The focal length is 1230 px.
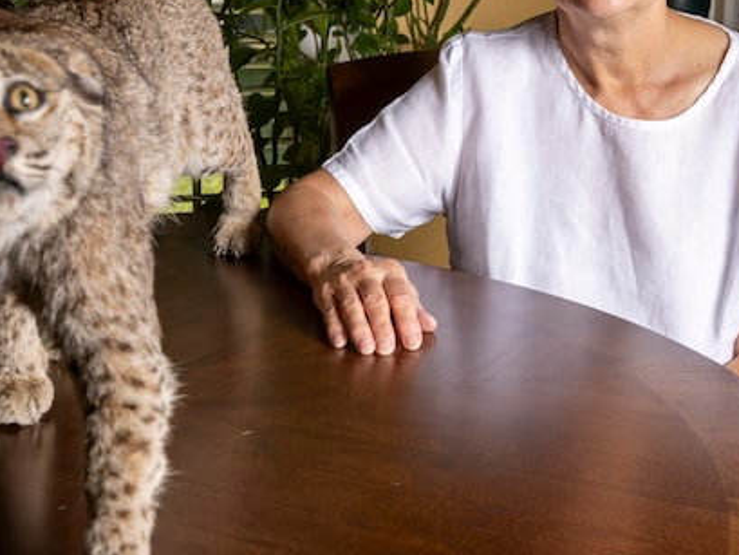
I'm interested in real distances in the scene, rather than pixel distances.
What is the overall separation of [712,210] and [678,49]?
24cm

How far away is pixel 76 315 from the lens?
83cm

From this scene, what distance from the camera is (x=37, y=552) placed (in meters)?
0.87

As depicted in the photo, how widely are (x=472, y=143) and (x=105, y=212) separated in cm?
108

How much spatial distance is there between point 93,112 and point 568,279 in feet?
3.70

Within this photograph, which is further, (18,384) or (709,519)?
(18,384)

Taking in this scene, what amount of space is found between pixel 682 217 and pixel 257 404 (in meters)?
0.83

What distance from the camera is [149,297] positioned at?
2.92ft

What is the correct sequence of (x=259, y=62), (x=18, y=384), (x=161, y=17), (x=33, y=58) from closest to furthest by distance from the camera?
(x=33, y=58) → (x=18, y=384) → (x=161, y=17) → (x=259, y=62)

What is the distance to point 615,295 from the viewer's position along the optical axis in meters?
1.79

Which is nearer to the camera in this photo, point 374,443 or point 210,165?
point 374,443

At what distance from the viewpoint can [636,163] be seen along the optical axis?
174 centimetres

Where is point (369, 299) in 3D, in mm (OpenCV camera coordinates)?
(0, 23, 1329)

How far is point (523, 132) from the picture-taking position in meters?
1.83

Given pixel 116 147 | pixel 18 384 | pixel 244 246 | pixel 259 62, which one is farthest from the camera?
pixel 259 62

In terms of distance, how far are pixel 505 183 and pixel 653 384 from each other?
68 centimetres

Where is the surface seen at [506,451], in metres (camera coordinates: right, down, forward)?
(0.11, 0.15, 1.04)

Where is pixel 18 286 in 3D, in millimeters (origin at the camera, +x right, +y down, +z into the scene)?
(-250, 6, 867)

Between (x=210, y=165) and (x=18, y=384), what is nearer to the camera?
(x=18, y=384)

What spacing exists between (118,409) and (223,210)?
92 centimetres

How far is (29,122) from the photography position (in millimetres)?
724

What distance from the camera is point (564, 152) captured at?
1.81 meters

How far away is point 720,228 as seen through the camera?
173cm
